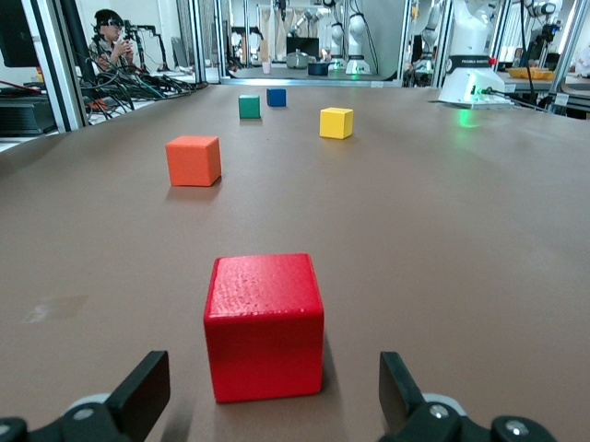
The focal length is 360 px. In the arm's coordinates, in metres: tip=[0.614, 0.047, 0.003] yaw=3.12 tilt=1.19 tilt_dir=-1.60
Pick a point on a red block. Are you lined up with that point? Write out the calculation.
Red block: at (263, 318)
Going straight down, the gripper lands at: (275, 359)
Offset right in the picture ≈ -0.004 m
Offset up in the picture ≈ -0.005 m (measured parallel to the ground, though from here the point appears above the landing spot)
Picture right, in the arm's axes = (cos(yaw), sin(yaw)) = (cos(3.12), sin(3.12)) = (-1.000, 0.022)
Picture up, in the arm's axes = (-sin(yaw), cos(yaw)) = (-0.022, -1.000)
Move = offset right × picture right + offset up × picture up = -0.004 × (-1.000, 0.022) + (-0.005) × (-0.022, -1.000) = (0.004, 0.005) m
Target = tip + move = (0.614, 0.047) + (0.004, 0.005) = (0.618, 0.052) m
Length of the move = √(0.004² + 0.005²) = 0.006 m
Lined up (within 0.02 m)? 0.006 < 0.02, so yes
